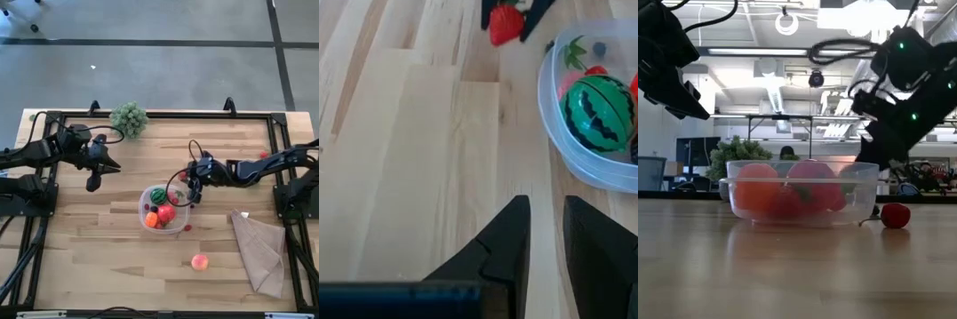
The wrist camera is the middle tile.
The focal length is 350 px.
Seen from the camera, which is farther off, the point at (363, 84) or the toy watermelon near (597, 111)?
the point at (363, 84)
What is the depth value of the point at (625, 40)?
approx. 326 millimetres
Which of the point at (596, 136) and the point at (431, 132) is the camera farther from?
the point at (431, 132)
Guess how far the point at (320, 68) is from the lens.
approx. 351 millimetres
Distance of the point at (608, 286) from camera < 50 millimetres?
no
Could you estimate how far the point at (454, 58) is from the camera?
approx. 354 millimetres
